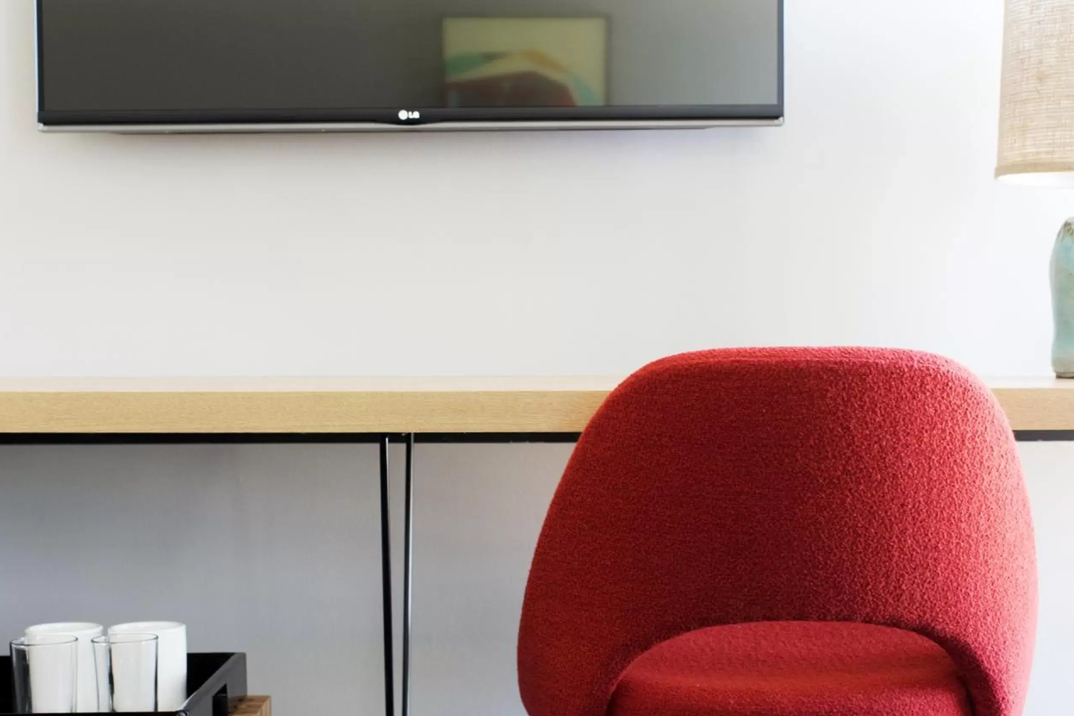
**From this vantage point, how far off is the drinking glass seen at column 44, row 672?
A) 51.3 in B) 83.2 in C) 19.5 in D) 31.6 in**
B)

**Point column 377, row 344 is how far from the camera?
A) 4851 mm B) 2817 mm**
B)

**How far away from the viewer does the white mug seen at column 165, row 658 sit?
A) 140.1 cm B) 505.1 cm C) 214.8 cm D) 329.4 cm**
C)

